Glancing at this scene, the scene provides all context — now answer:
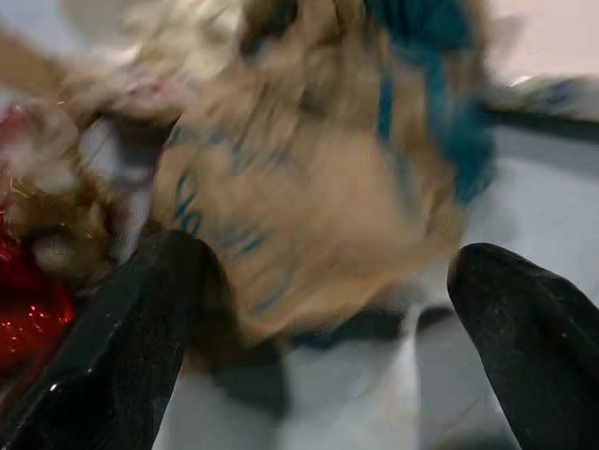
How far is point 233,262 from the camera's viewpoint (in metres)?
0.10

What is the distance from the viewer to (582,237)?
0.12m

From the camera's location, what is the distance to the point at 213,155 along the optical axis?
0.362ft

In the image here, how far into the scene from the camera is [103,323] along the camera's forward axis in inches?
2.42

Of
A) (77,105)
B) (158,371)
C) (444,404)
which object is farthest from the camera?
(77,105)

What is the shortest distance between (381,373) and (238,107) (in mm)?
82

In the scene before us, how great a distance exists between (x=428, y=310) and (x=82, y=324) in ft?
0.29

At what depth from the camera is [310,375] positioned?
4.09 inches

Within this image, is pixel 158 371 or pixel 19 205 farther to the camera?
pixel 19 205

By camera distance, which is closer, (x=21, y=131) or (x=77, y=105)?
(x=21, y=131)

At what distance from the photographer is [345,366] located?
0.10 m

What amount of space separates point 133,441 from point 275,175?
0.214ft

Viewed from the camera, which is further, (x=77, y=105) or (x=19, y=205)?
(x=77, y=105)

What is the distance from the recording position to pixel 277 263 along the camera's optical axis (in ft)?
0.31

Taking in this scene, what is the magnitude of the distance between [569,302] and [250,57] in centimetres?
10.4

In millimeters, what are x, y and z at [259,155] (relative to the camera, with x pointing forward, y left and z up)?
(107, 11, 18)

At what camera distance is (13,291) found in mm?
100

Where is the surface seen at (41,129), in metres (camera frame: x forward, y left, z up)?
(0.110, 0.071, 0.026)

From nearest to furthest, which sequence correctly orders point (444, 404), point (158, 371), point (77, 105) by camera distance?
point (158, 371) < point (444, 404) < point (77, 105)

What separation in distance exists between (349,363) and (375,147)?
5.7cm

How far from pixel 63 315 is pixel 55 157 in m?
0.04

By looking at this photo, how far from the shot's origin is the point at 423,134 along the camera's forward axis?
4.40 inches

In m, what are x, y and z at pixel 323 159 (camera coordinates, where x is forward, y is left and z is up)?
(0.103, -0.006, 0.017)
